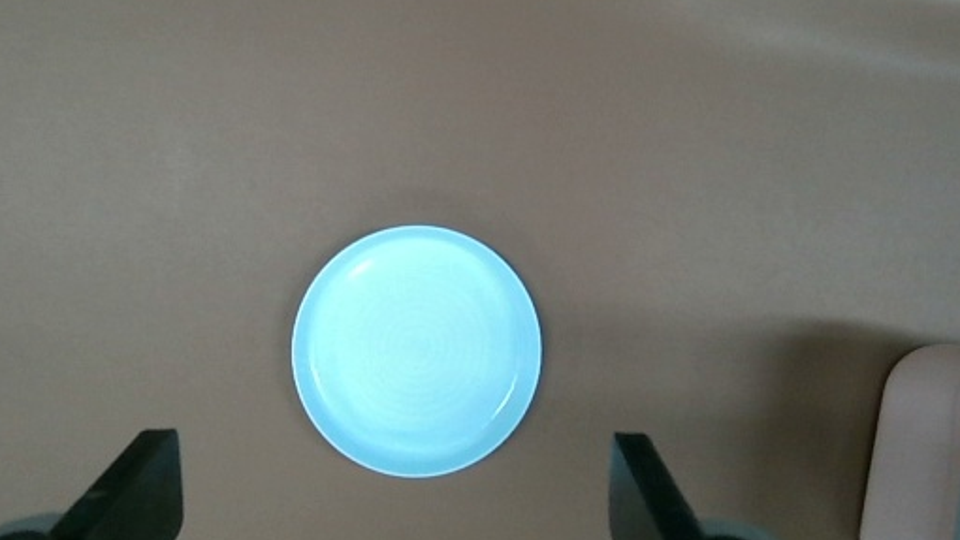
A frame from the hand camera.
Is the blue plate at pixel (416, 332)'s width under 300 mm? Yes
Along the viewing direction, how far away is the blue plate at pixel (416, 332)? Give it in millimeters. 558 mm
